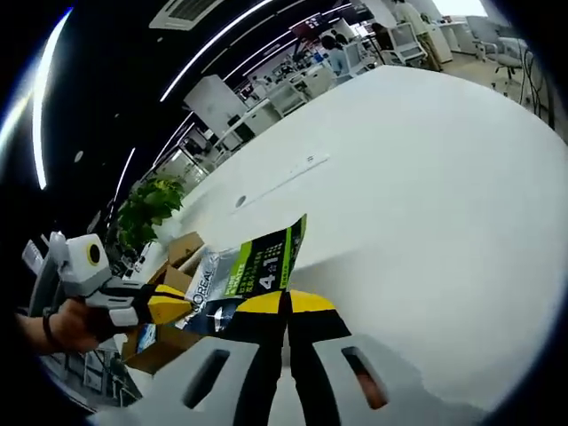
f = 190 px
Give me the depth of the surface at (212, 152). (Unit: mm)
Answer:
Somewhere near 4885 mm.
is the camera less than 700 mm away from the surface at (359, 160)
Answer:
Yes
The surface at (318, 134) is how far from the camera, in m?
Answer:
That's 0.467 m.
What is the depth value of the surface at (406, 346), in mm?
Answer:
I'd say 99 mm.
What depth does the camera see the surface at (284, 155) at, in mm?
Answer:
Roughly 506 mm.
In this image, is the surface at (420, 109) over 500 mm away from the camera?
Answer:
No
